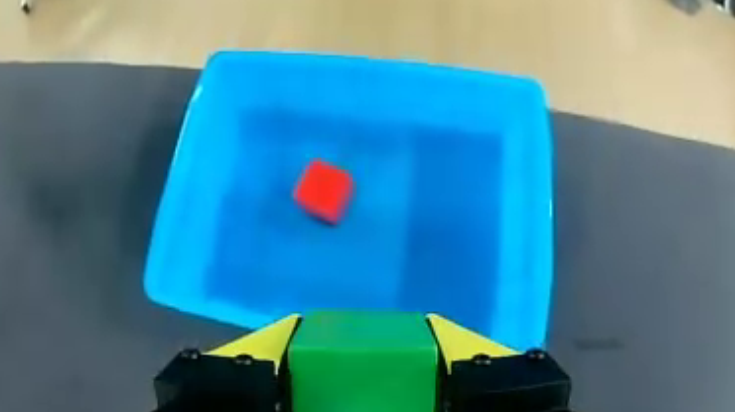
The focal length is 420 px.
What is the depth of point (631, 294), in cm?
26.7
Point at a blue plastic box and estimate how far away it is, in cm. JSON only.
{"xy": [446, 146], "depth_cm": 30.9}
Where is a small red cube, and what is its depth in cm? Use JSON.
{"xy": [324, 190], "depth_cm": 26.8}
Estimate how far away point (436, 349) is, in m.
0.09
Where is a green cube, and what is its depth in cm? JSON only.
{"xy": [363, 363], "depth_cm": 8.9}
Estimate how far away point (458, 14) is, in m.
1.28
